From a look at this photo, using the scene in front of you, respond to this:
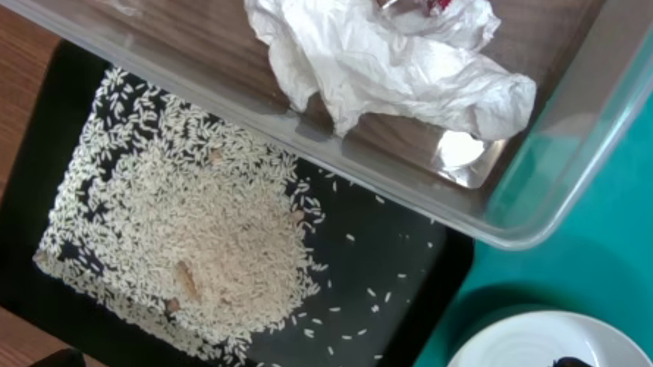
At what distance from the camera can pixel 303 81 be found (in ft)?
0.912

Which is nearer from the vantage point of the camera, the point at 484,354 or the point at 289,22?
the point at 289,22

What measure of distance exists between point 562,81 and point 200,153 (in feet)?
0.743

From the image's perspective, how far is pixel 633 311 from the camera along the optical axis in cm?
28.8

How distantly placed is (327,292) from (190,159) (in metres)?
0.127

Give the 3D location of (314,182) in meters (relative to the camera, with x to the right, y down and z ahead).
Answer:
(-0.008, 0.000, 0.308)

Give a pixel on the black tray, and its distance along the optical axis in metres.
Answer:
(407,295), 0.308 metres

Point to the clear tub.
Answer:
(612, 75)

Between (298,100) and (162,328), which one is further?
(162,328)

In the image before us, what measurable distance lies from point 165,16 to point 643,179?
311mm

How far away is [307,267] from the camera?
1.030ft

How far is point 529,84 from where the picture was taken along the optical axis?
0.244 meters

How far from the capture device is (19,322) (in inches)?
13.74

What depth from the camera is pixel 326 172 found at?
0.307m

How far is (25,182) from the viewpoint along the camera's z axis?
0.995 feet

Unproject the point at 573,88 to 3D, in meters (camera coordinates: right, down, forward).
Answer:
(0.128, -0.049, 0.251)

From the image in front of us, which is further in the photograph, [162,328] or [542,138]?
[162,328]

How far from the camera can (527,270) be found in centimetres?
29.5

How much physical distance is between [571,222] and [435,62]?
0.440ft
